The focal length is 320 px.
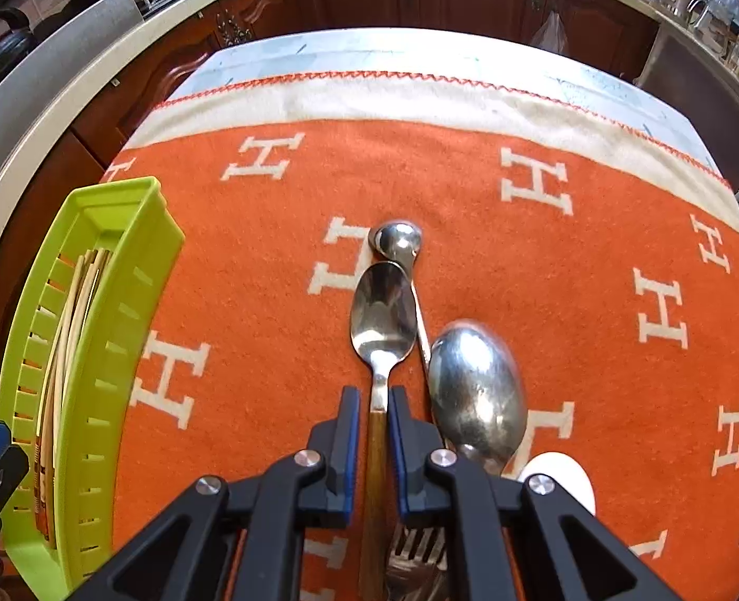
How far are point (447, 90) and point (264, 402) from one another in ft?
0.805

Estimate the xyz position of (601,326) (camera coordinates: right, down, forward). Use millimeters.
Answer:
(116, 12, 130)

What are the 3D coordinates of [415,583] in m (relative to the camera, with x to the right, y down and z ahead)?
(0.019, 0.115, 0.092)

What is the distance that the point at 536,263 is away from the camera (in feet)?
0.477

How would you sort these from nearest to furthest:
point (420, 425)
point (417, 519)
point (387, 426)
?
point (417, 519) < point (420, 425) < point (387, 426)

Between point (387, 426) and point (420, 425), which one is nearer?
point (420, 425)

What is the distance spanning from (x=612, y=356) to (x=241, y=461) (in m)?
0.183

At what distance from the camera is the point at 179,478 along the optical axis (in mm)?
120

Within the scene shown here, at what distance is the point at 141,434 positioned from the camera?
0.423 feet

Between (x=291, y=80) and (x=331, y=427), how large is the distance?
10.90 inches

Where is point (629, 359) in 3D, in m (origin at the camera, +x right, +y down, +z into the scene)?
(0.132, 0.028, 0.122)

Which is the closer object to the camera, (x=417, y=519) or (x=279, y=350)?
(x=417, y=519)

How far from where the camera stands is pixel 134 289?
0.135 m

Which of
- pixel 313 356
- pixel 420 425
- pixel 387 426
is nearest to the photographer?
pixel 420 425

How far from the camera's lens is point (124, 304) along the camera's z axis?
128mm

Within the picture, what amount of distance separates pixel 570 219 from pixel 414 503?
0.167 metres

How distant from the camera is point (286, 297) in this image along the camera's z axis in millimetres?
150

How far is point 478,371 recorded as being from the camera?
0.398 feet

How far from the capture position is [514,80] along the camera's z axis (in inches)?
8.54

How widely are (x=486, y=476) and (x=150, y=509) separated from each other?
0.165 metres

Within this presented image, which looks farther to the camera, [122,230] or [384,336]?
[122,230]

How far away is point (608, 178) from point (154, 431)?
31.8 centimetres

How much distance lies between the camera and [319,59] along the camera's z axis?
25.1cm
